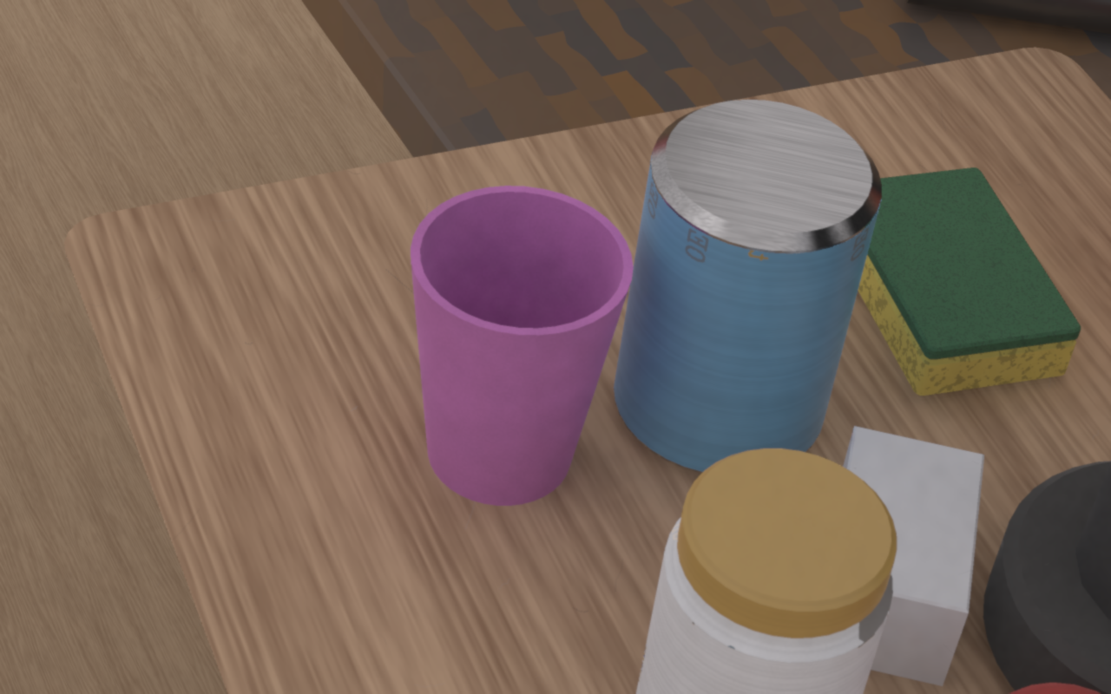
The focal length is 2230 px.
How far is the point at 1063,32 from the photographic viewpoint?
96.9 cm

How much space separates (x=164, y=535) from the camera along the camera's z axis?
1.880m

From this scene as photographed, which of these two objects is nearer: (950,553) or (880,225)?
(950,553)

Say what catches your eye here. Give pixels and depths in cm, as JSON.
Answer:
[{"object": "can", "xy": [743, 281], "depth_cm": 69.1}, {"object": "jar", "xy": [772, 580], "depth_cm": 58.1}]

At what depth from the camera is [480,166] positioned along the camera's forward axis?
0.863 metres

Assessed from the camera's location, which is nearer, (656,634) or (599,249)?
(656,634)

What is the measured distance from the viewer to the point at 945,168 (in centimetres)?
89.1

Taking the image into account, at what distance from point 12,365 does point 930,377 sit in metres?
1.368

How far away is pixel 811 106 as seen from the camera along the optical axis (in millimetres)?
912

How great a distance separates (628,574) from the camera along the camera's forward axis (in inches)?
28.40

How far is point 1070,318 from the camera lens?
0.795 m

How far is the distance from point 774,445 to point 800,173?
9.7 centimetres

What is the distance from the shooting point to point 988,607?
0.713 meters

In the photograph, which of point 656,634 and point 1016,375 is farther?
point 1016,375

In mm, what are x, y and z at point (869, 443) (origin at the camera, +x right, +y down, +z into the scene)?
(102, 31, 722)

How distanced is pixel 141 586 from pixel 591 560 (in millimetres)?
1175

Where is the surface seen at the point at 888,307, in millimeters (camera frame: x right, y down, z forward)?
(120, -14, 805)

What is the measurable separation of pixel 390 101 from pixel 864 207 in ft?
0.917
